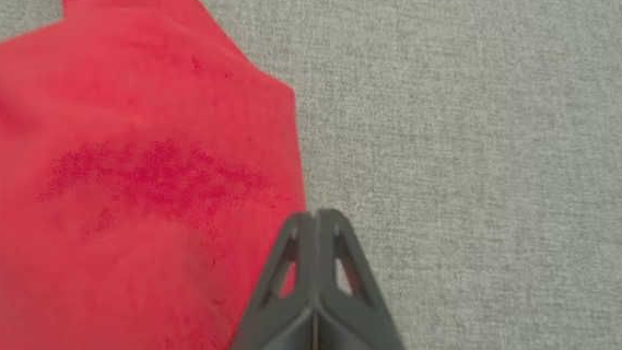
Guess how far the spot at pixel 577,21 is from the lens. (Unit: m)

about 0.22m

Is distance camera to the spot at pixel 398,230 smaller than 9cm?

no

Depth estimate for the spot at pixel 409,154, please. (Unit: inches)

about 7in

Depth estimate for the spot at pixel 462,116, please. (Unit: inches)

about 7in

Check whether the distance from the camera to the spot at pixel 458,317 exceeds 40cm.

no

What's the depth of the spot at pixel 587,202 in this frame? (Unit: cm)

about 18cm

